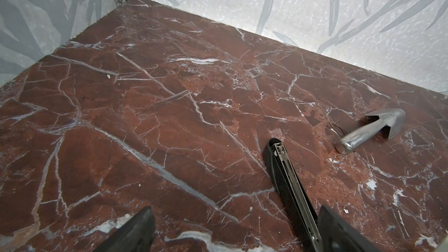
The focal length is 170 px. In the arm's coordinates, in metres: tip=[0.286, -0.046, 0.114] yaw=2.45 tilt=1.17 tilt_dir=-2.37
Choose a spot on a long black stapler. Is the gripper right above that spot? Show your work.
Long black stapler: pixel (289, 178)
Spot straight below the gripper: (210, 241)
Gap right in the image ≈ 0.089 m
Gap up in the image ≈ 0.058 m
Image right, in the arm's axes = (cos(yaw), sin(yaw)) = (cos(2.45), sin(2.45)) = (-0.770, 0.638)
Image up, in the arm's axes = (-sin(yaw), cos(yaw)) = (-0.638, -0.770)
Move = gap right * image right + gap up * image up = 0.089 * (-0.770, 0.638) + 0.058 * (-0.638, -0.770) = (-0.106, 0.012) m
Target = tip + move = (0.286, -0.046) + (-0.106, 0.012) = (0.180, -0.034) m
Length of the move = sqrt((-0.106)^2 + 0.012^2) = 0.107 m
Lined up (within 0.02 m)? 0.107 >= 0.02, so no
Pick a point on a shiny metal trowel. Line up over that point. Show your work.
Shiny metal trowel: pixel (371, 129)
Spot straight below the gripper: (210, 241)
Gap right in the image ≈ 0.274 m
Gap up in the image ≈ 0.157 m
Image right, in the arm's axes = (cos(yaw), sin(yaw)) = (cos(2.45), sin(2.45)) = (-0.770, 0.638)
Image up, in the arm's axes = (-sin(yaw), cos(yaw)) = (-0.638, -0.770)
Move = gap right * image right + gap up * image up = 0.274 * (-0.770, 0.638) + 0.157 * (-0.638, -0.770) = (-0.311, 0.054) m
Target = tip + move = (0.286, -0.046) + (-0.311, 0.054) = (-0.025, 0.008) m
Length of the move = sqrt((-0.311)^2 + 0.054^2) = 0.316 m
Lined up before the move (within 0.02 m)? 0.316 >= 0.02, so no
